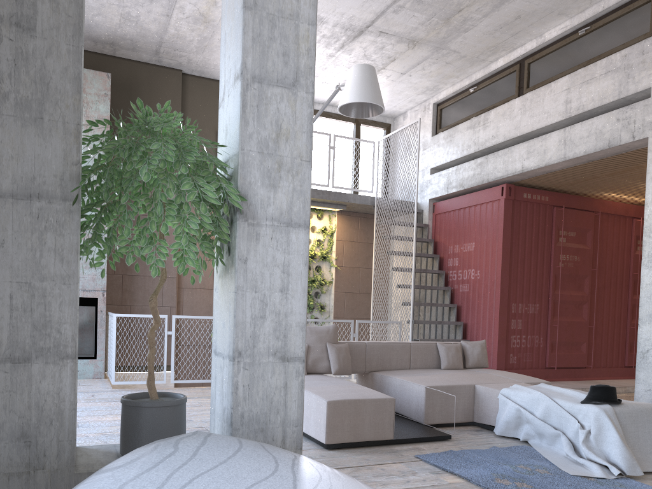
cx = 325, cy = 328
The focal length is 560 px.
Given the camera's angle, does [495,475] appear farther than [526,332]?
No

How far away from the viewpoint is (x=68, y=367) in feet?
8.47

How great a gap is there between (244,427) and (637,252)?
30.7ft

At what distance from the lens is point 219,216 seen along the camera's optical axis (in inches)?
112

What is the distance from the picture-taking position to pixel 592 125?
7048 mm

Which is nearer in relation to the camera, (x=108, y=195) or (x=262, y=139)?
(x=108, y=195)

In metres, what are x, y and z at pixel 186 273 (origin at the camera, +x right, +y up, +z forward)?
(-0.81, 0.32, 3.24)

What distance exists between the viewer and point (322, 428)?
4626mm

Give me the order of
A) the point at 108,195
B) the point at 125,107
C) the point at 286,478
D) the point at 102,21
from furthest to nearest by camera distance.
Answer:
the point at 125,107 > the point at 102,21 > the point at 108,195 > the point at 286,478

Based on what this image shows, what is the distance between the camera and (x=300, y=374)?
3.06 meters

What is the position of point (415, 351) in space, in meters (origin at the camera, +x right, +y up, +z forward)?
(1.09, -0.28, 6.83)

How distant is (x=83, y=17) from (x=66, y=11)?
2.7 inches

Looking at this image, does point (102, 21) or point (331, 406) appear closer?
point (331, 406)

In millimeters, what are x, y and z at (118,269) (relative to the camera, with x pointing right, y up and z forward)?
(-3400, 978, 9160)

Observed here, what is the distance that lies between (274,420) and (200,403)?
3.78 metres

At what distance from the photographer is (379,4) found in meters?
7.23

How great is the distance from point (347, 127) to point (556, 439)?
321 inches

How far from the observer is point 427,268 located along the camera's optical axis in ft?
33.8

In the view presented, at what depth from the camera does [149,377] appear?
2.98m

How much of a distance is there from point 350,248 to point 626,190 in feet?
15.9

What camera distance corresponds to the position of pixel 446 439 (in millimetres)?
5098

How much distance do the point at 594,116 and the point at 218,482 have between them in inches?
292

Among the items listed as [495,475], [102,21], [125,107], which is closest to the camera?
[495,475]
